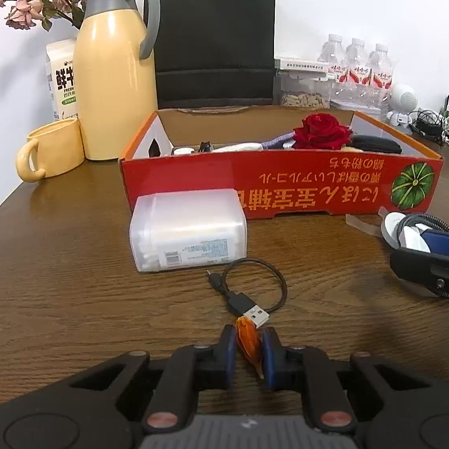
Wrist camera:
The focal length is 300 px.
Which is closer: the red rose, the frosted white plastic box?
The frosted white plastic box
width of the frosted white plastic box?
Approx. 0.083 metres
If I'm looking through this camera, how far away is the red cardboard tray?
Approx. 0.255 metres
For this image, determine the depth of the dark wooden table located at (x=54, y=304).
Approx. 0.189 metres
